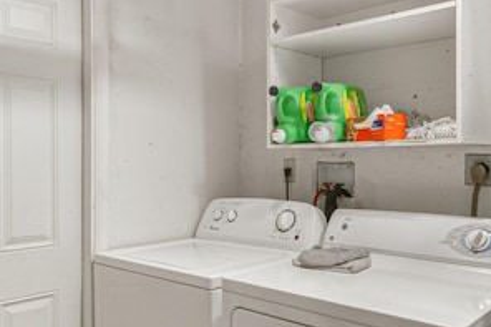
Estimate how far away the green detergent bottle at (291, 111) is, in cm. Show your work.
Edges: (290, 85), (290, 144)
Real size: about 24.7 cm
Size in pixels = 144 - 85 = 59 px
Focal length: about 470 px
Distance from the camera = focal length * real size / size in pixels = 470 * 24.7 / 59 = 196.8 cm
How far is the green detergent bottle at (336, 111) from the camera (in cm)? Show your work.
Edges: (339, 82), (339, 141)
Real size: about 24.1 cm
Size in pixels = 141 - 82 = 59 px
Distance from the camera = focal length * real size / size in pixels = 470 * 24.1 / 59 = 192.0 cm
